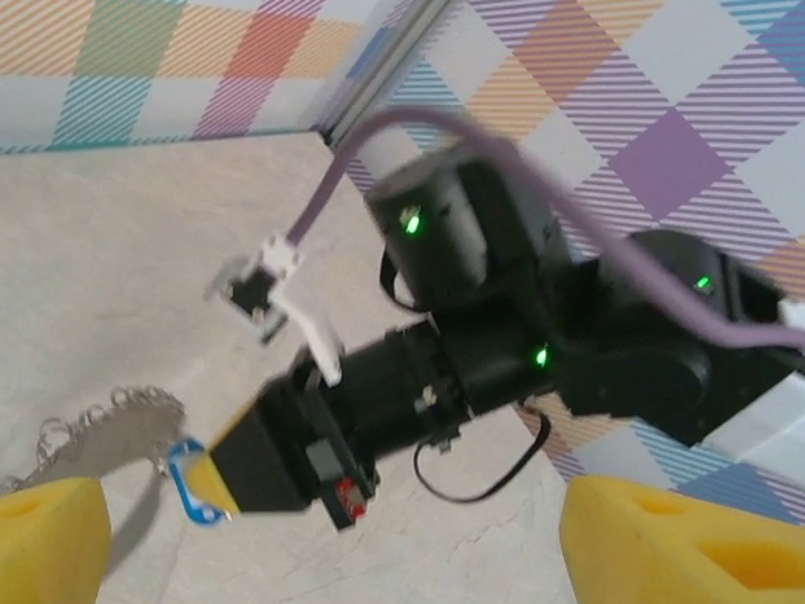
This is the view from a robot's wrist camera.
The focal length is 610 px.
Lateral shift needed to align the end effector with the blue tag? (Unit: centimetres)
7.0 to the left

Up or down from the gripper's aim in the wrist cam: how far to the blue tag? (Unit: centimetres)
18.3 down

